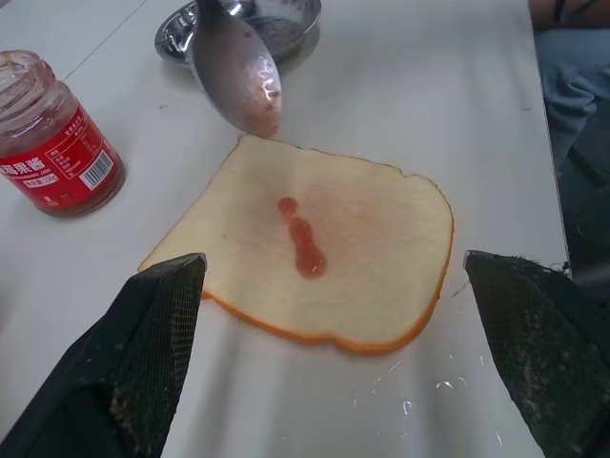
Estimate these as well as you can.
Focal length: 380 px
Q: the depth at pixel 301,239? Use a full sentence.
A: Pixel 301,239 has a depth from the camera of 18.1 cm.
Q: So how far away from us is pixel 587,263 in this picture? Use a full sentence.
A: The photo places pixel 587,263 at a depth of 31.1 cm.
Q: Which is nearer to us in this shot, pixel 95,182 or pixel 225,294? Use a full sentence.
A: Of pixel 95,182 and pixel 225,294, nearest the camera position is pixel 225,294.
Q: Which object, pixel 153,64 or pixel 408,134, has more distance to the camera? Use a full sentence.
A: Of pixel 153,64 and pixel 408,134, the one farther from the camera is pixel 153,64.
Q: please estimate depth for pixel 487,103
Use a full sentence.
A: Along the camera's viewing axis, pixel 487,103 is 23.8 cm out.
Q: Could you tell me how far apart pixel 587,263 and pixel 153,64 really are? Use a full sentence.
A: The direct distance between pixel 587,263 and pixel 153,64 works out to 42.2 cm.
